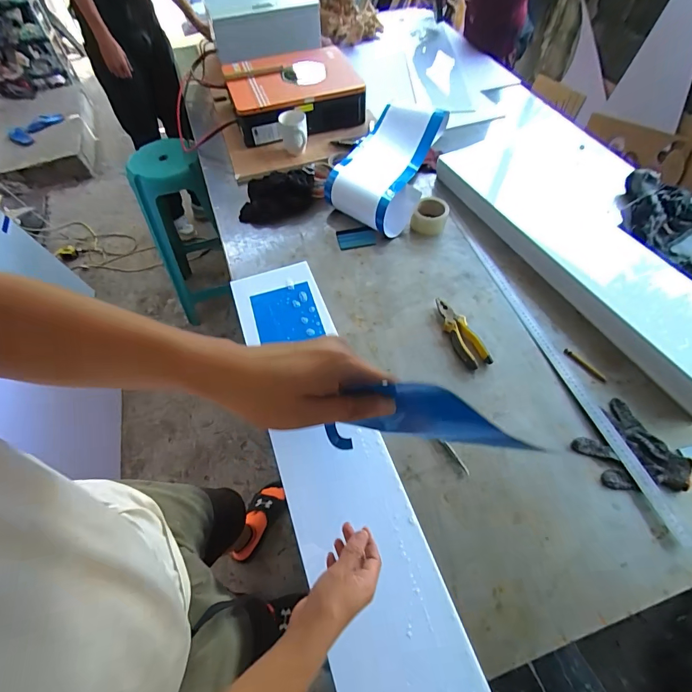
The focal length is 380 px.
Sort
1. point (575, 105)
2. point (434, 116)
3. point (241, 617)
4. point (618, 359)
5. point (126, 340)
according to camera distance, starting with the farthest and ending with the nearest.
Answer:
point (575, 105)
point (434, 116)
point (618, 359)
point (241, 617)
point (126, 340)

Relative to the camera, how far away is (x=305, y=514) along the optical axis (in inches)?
25.75

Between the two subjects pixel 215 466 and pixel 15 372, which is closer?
pixel 15 372

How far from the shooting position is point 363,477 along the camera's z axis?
68.1 cm

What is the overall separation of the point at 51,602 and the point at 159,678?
165 mm

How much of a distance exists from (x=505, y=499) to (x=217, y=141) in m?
1.289

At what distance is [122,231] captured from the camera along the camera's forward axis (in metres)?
2.127

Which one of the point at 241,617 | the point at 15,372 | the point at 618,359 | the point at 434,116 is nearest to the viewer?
the point at 15,372

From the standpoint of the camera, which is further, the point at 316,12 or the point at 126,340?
the point at 316,12

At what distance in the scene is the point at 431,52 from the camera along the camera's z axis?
177.9 centimetres

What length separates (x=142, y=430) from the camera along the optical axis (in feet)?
4.978

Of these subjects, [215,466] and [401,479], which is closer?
[401,479]

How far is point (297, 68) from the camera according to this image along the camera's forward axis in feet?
4.485

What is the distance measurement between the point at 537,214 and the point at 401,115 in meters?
1.162

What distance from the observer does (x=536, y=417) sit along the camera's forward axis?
0.738 m

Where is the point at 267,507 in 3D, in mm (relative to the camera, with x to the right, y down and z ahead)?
(-273, 561, 1287)

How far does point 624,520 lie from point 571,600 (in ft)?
0.537

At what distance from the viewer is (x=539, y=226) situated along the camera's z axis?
208.3 centimetres

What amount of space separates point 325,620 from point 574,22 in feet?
8.458

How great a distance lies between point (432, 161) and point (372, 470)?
980mm

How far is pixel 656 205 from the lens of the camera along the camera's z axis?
37.56 inches

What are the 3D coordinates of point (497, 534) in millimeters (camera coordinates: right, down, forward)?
(250, 314, 623)

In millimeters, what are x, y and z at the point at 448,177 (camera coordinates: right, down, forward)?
(290, -475, 1115)
